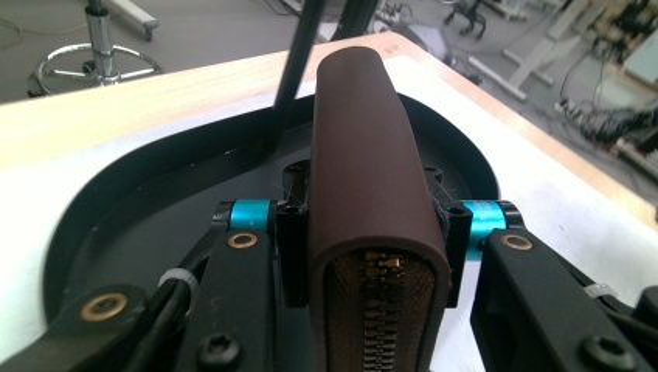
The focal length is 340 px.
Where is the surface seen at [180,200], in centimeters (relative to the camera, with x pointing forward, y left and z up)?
(18.8, 8.3, -0.8)

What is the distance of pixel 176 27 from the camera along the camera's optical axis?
1.516m

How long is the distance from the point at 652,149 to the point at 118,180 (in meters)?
3.357

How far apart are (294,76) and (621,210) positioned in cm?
39.4

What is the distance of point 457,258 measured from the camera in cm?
8.5

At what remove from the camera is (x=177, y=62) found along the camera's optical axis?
1.353 metres

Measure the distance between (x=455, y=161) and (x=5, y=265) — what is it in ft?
0.969

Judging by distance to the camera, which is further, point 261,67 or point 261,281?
point 261,67

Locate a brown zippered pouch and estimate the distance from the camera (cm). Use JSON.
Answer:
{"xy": [373, 179], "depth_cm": 8.2}

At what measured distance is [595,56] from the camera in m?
3.085

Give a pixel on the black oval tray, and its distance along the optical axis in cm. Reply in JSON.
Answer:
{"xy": [93, 225], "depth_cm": 15.4}

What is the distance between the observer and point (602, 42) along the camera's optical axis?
2971 mm

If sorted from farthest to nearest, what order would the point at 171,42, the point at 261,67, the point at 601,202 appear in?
the point at 171,42 > the point at 601,202 > the point at 261,67

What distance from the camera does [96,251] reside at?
15.3cm

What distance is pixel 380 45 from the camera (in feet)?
1.511

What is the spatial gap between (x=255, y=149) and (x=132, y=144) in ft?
0.243

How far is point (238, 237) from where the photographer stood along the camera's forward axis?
79 millimetres

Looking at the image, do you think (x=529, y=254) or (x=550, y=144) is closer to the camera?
(x=529, y=254)

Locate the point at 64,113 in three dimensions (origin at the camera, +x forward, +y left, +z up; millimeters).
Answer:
(204, 162, 44)
